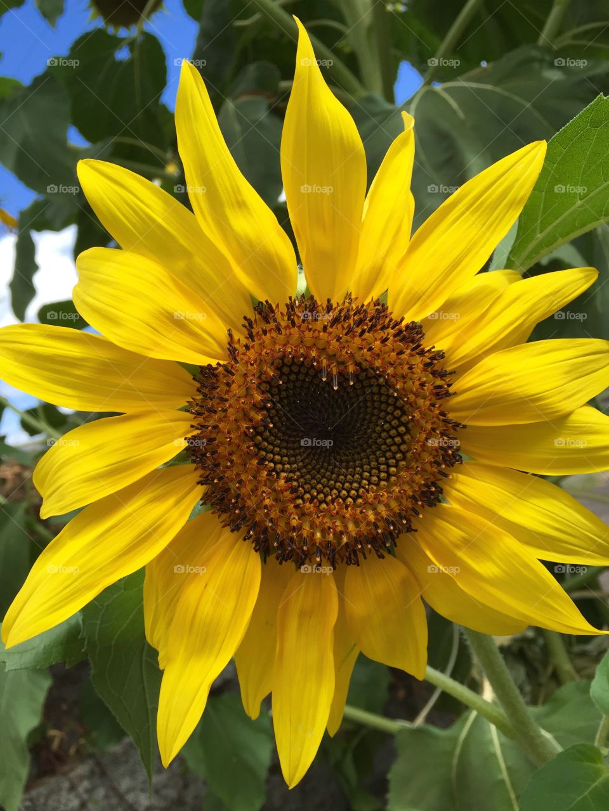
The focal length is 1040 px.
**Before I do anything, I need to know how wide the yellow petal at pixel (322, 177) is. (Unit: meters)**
0.019 m

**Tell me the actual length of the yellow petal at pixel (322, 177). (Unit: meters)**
0.065 m

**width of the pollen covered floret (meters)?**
0.063 m

